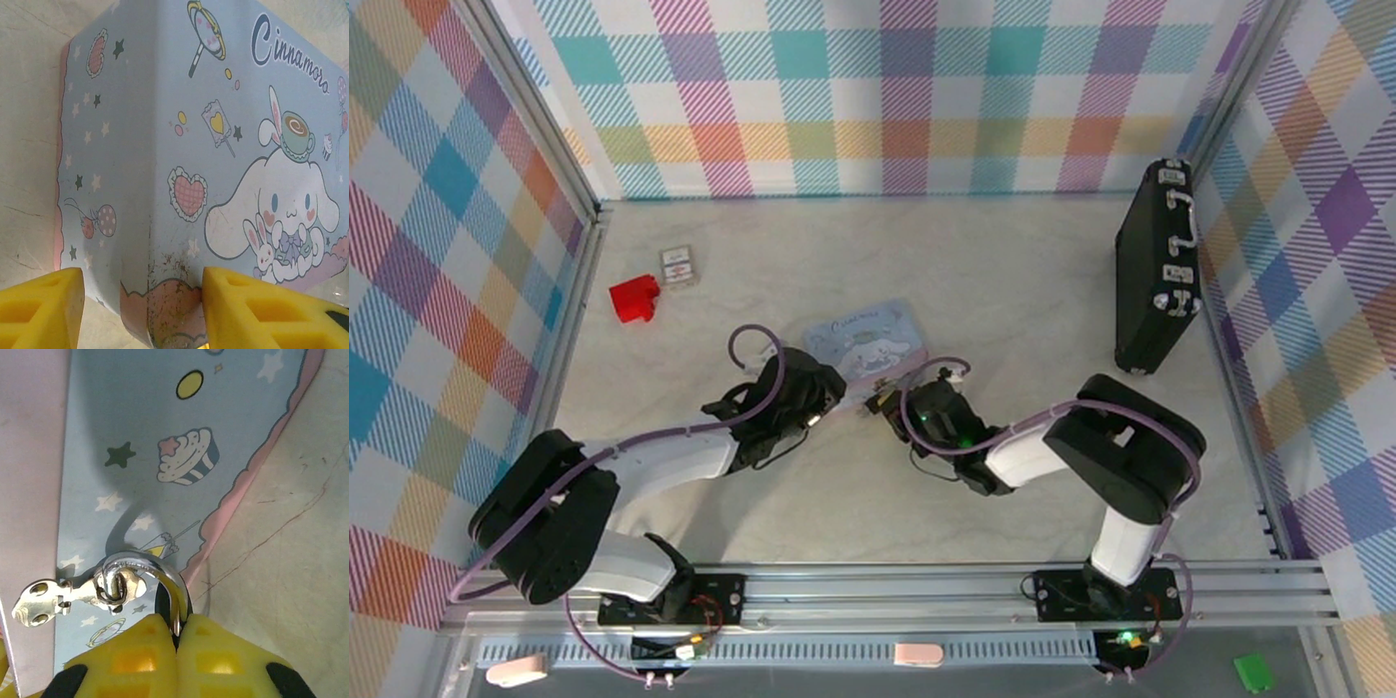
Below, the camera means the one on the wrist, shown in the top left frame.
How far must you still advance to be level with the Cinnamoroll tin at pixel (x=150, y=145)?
1.1 cm
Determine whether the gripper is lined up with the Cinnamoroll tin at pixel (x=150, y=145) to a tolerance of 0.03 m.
No
